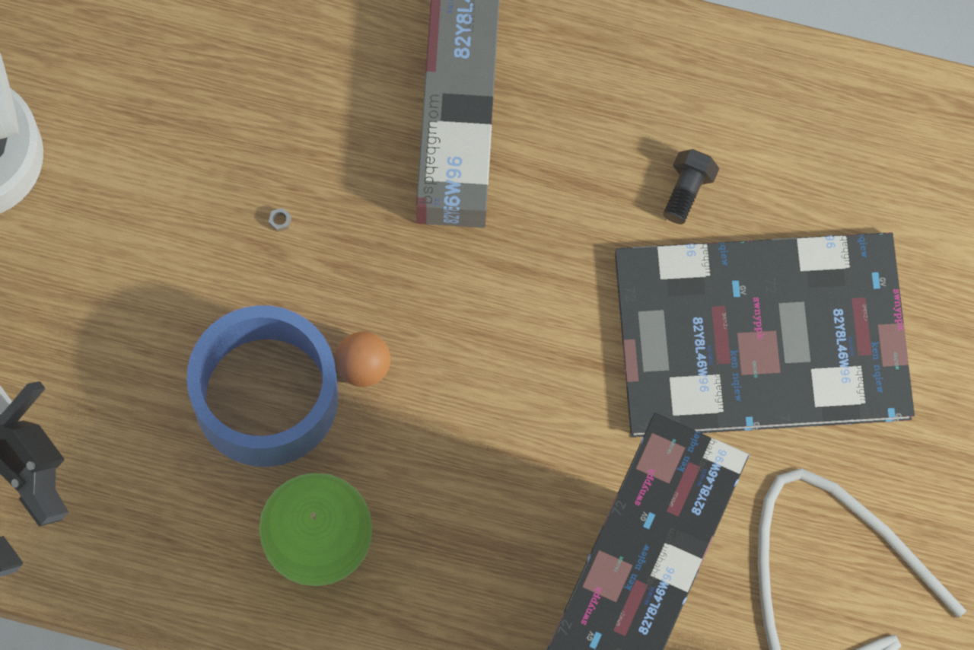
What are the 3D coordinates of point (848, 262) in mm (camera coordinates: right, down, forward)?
(233, -40, 1657)

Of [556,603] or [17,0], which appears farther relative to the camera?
[17,0]

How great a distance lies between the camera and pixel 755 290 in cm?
165.0

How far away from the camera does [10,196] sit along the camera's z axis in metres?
1.647

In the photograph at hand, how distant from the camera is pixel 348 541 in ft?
5.094

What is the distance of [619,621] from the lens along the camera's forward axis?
1390 millimetres

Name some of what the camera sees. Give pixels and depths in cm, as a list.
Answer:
- bolt (689, 183): 166.1 cm

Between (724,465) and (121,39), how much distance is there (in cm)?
53.9

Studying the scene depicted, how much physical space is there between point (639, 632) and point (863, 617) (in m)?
0.262

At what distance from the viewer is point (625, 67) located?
170.5 cm

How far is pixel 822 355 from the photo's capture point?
5.375 ft

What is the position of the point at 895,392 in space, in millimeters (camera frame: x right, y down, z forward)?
(259, 43, 1632)

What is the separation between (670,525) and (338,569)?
24.5 centimetres

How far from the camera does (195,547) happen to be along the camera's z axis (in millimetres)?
1606

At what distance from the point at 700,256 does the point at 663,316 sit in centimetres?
4.7

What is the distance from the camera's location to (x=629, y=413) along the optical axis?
5.366 feet
